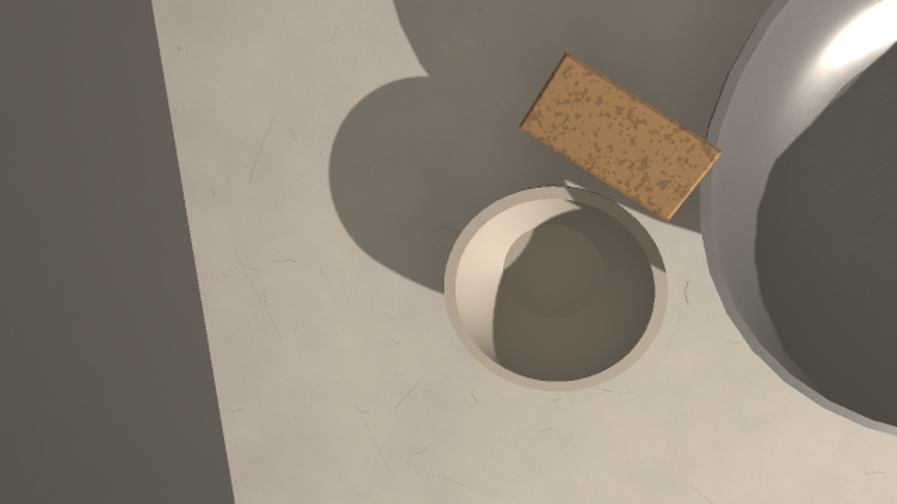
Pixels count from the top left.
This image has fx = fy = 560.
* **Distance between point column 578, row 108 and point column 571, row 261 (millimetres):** 114 mm
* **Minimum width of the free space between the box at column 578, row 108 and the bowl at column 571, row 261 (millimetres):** 11 mm
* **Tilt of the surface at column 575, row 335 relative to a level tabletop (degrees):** 46 deg
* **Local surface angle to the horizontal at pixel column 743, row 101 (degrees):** 56 deg
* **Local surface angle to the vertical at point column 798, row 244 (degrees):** 52 deg
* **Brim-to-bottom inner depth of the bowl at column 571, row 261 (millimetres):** 26 mm
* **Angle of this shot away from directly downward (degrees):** 21 deg
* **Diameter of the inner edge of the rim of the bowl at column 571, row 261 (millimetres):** 75 mm
